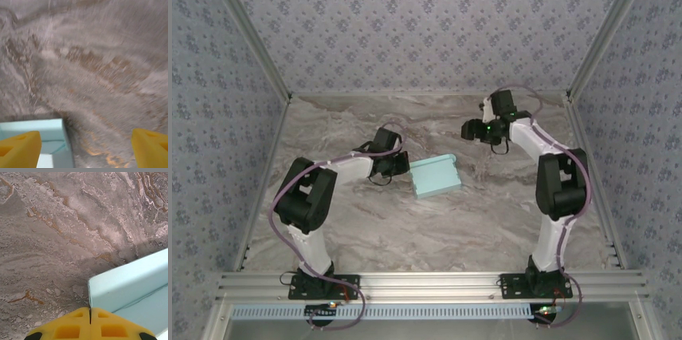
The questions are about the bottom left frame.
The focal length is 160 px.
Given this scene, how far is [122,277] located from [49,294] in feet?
0.178

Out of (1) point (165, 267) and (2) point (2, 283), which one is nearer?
(2) point (2, 283)

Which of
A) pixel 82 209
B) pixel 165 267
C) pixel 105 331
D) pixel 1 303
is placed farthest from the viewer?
pixel 165 267

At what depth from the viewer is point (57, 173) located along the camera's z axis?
107mm

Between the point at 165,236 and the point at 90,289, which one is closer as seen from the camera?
the point at 90,289

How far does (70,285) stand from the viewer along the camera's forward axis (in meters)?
0.111

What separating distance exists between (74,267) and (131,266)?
0.044 metres

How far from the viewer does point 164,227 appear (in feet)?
0.485

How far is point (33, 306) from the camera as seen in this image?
0.101m

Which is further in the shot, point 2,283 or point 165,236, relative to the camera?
point 165,236

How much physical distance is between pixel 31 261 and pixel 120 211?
80 millimetres

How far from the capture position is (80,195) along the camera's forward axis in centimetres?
11.3

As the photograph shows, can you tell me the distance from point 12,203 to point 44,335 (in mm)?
78

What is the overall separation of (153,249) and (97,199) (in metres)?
0.070

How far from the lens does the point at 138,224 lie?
13.5cm

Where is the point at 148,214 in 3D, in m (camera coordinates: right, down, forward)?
(0.059, -0.038, 0.139)

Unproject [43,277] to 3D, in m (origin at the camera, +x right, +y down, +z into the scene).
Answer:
(-0.027, 0.014, 0.104)

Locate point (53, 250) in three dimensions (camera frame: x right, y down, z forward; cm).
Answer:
(-2.1, -0.3, 10.6)

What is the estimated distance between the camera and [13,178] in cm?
9.6

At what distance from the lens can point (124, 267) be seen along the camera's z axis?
0.116 metres

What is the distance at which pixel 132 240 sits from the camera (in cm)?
13.3

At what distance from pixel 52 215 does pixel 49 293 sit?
0.053 m

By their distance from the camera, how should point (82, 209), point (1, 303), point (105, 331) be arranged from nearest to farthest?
point (105, 331)
point (1, 303)
point (82, 209)
